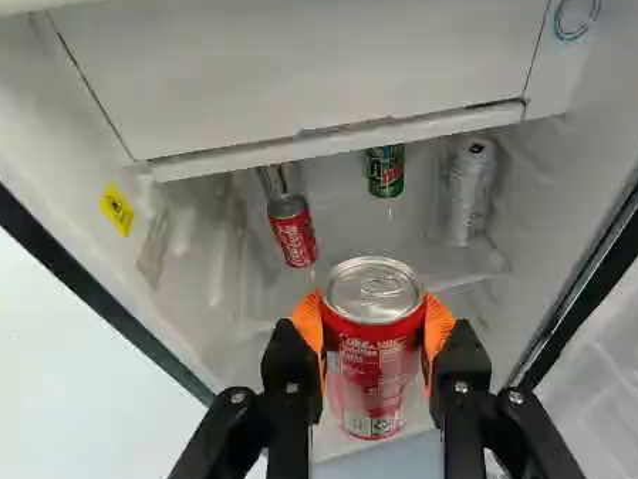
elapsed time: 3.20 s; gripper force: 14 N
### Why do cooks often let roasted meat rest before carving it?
Resting helps the meat keep more of its juices when it is cut.

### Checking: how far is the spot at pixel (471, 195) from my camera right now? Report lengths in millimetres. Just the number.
441

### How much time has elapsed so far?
3.20 s

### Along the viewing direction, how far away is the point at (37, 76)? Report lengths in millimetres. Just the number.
210

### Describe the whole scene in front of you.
My gripper, with black arms and orange fingertips, is around a red drink can inside a white fridge. Behind it are another red can, a green can and a whitish can. A white compartment spans the top, and a yellow sticker is on the left wall.

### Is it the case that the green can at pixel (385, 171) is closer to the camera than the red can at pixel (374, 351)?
Nope.

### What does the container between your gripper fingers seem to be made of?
Metal, likely aluminium

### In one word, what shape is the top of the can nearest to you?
Round

